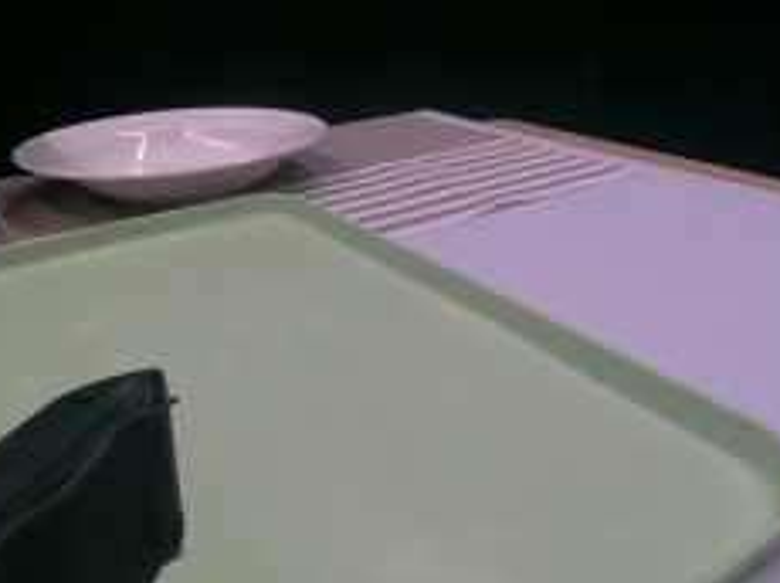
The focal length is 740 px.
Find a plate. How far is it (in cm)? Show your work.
Pixel: (171, 154)
Opposite edges: (15, 155), (289, 155)
Span in the image = 289 - 15 = 274 px
Physical span ≈ 20.1 cm
Distance from the camera = focal length · physical span / span in the image = 740 · 20.1 / 274 = 54.3 cm
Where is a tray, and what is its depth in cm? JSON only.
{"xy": [476, 503], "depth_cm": 21.9}
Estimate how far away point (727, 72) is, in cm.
130.7
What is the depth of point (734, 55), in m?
1.291
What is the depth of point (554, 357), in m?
0.294
